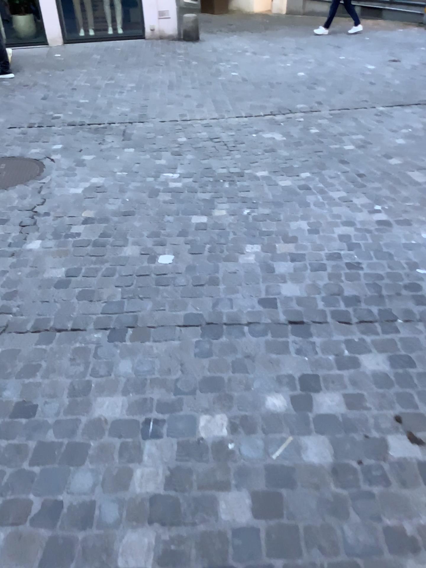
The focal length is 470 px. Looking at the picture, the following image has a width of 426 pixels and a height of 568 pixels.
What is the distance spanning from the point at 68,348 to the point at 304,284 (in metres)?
1.14

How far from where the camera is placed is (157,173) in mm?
3674

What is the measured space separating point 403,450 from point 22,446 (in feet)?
4.04

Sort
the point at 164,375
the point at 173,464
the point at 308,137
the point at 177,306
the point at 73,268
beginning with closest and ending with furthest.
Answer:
the point at 173,464 → the point at 164,375 → the point at 177,306 → the point at 73,268 → the point at 308,137

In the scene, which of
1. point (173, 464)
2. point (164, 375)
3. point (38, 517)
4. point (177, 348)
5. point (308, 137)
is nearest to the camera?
point (38, 517)

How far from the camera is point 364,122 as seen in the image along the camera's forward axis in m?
4.72

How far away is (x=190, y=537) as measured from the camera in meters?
1.26

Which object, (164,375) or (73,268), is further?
(73,268)

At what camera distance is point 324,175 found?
354 centimetres

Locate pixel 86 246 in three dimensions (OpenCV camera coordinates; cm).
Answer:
(-73, -18, 272)

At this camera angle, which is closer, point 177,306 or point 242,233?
point 177,306

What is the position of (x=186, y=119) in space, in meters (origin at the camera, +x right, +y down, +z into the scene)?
(-0.27, -1.68, 5.00)

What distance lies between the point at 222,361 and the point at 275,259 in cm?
84

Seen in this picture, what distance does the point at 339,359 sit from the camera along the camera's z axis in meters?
1.86

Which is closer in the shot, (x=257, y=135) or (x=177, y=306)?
(x=177, y=306)

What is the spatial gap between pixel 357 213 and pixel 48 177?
2333mm

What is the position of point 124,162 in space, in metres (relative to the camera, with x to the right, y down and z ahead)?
(-0.73, -0.96, 3.91)

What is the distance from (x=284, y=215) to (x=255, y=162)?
1019 millimetres

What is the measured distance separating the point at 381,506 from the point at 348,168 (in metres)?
2.82

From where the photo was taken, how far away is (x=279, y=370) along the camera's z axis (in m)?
1.82

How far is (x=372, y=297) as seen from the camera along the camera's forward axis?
220 cm

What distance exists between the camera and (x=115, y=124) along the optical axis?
16.1 ft

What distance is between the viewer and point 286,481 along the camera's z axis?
1.40 meters
